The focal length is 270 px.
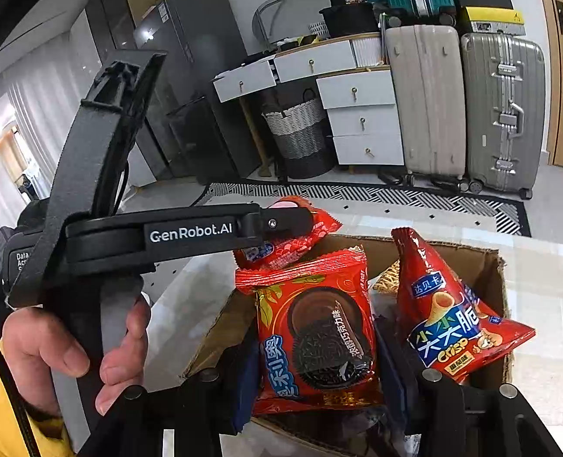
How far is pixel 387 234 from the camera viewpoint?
346mm

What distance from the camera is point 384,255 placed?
0.201 metres

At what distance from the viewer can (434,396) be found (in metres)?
0.054

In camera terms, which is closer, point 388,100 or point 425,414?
point 425,414

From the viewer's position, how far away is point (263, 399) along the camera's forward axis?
0.091 m

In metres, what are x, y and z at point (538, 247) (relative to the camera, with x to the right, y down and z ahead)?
(0.335, 0.013, 0.229)

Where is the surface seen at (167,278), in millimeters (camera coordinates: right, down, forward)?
(-663, 267, 1418)

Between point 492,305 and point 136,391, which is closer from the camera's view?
point 136,391

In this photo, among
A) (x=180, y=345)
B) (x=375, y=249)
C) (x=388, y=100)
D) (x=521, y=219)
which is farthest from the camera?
(x=388, y=100)

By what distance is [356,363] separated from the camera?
81 millimetres

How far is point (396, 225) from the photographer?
1.173 ft

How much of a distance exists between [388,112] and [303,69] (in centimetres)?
46.7

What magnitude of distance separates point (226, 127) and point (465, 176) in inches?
58.82

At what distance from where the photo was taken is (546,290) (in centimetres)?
18.2

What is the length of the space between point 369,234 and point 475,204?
3.130ft

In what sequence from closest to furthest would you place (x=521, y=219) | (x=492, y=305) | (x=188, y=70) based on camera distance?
1. (x=492, y=305)
2. (x=521, y=219)
3. (x=188, y=70)

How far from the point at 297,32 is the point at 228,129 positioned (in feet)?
2.715

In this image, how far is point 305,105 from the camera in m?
1.376

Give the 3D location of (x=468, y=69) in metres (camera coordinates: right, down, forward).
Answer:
(0.697, -0.672, 0.723)

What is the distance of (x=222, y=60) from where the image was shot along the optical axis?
160.7 cm

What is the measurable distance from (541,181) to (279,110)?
1549 mm

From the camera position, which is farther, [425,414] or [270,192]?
[270,192]

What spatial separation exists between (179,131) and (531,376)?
2.333 m
